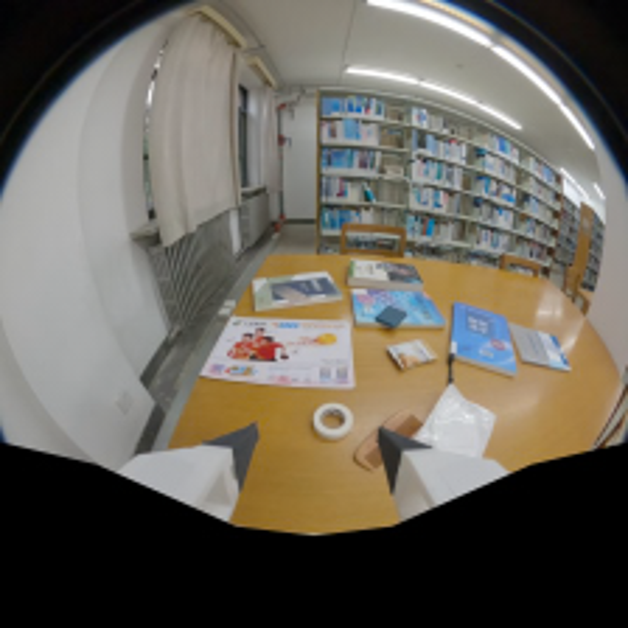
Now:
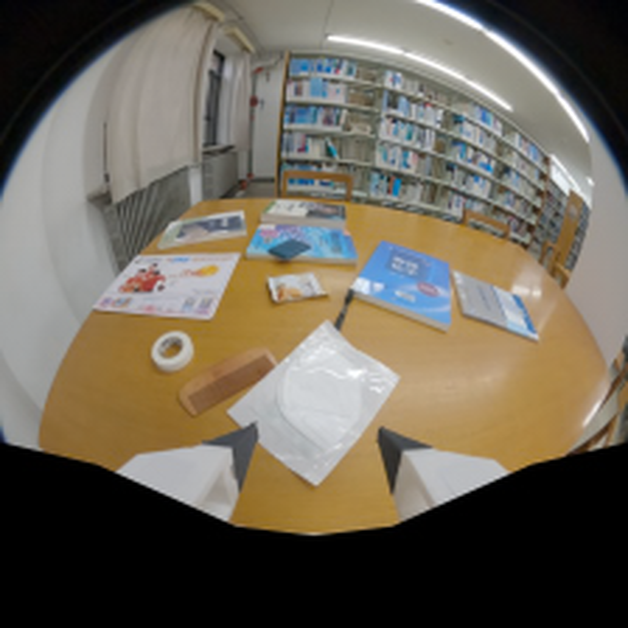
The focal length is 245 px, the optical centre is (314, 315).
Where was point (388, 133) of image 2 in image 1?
[419, 174]
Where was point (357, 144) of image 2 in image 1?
[391, 185]
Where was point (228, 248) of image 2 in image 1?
[332, 314]
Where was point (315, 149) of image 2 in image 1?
[353, 194]
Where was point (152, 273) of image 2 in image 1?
[263, 339]
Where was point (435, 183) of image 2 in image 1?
[464, 220]
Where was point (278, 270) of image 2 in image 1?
[388, 337]
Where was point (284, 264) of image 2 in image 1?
[390, 331]
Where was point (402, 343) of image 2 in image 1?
[491, 391]
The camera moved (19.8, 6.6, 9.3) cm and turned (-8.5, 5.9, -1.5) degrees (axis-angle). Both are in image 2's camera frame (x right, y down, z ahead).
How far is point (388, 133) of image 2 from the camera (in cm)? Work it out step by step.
Same point in image 1: (419, 174)
Lens distortion: too large to triangulate
Estimated depth: about 177.6 cm
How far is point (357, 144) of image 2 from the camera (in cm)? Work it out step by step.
Same point in image 1: (391, 185)
Lens distortion: too large to triangulate
Estimated depth: about 201.6 cm
